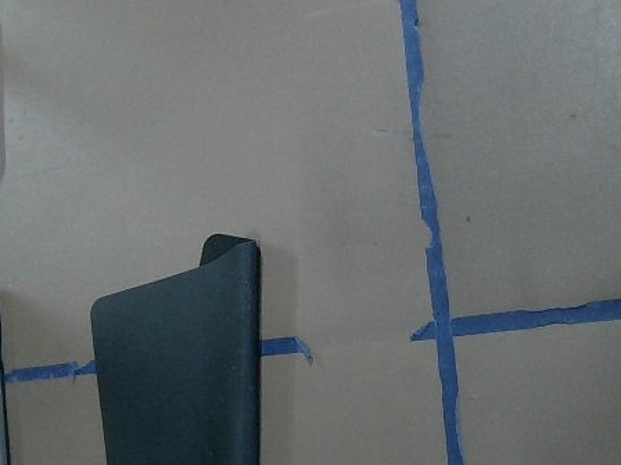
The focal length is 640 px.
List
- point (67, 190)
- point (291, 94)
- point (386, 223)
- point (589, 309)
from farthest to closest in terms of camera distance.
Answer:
point (67, 190)
point (291, 94)
point (386, 223)
point (589, 309)

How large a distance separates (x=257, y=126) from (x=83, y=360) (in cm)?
20.7

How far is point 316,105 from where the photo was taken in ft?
1.32

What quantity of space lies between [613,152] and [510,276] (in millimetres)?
79

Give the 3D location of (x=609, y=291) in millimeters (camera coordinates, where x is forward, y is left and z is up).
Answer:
(309, -147, -29)

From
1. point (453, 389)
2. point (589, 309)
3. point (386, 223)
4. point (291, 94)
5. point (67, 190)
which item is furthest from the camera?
point (67, 190)

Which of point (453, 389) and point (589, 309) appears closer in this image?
point (589, 309)

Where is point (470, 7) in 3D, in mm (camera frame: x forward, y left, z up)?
(365, -90, 126)

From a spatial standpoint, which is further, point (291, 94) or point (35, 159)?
point (35, 159)

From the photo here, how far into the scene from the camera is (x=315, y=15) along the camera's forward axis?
412 millimetres

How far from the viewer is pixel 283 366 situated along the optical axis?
0.38 m

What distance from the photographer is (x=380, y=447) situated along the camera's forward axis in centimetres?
34.9

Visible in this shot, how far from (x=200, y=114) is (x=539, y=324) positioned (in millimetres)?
259

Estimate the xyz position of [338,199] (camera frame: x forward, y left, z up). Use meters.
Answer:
(0.384, -0.017, 0.019)

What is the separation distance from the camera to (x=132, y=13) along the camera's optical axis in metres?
0.48

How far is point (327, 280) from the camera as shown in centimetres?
37.9

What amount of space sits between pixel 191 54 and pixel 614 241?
30.0cm

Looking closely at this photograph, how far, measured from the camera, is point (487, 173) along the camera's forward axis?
34.6 cm

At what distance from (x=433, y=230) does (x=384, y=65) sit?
105mm

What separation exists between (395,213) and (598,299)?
0.384ft

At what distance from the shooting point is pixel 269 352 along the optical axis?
15.28 inches

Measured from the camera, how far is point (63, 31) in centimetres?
51.6

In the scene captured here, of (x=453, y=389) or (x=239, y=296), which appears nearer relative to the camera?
(x=453, y=389)
